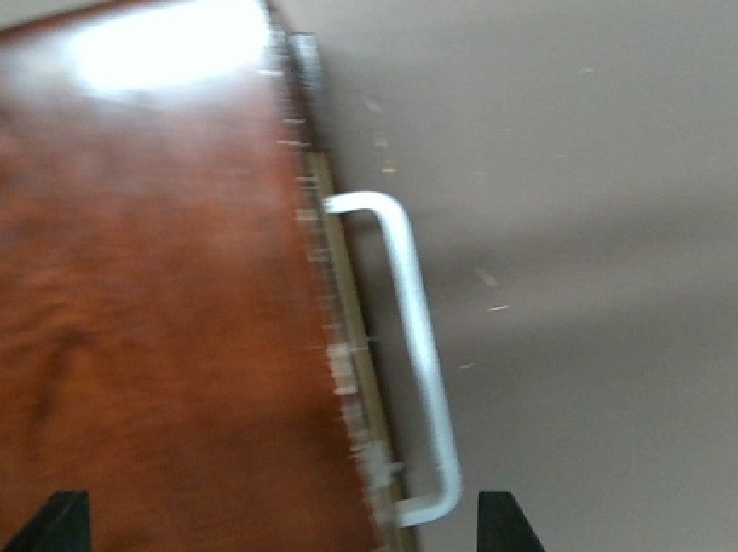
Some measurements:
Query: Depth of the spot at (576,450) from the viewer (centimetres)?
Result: around 49.1 cm
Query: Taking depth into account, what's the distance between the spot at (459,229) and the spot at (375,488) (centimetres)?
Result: around 22.4 cm
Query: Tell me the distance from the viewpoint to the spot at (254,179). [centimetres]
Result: around 23.9 cm
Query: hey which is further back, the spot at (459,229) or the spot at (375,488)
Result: the spot at (459,229)
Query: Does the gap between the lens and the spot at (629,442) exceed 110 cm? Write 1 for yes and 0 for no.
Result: 0
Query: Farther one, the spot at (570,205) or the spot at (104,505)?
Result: the spot at (570,205)
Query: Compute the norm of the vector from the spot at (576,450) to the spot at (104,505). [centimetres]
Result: around 34.4 cm
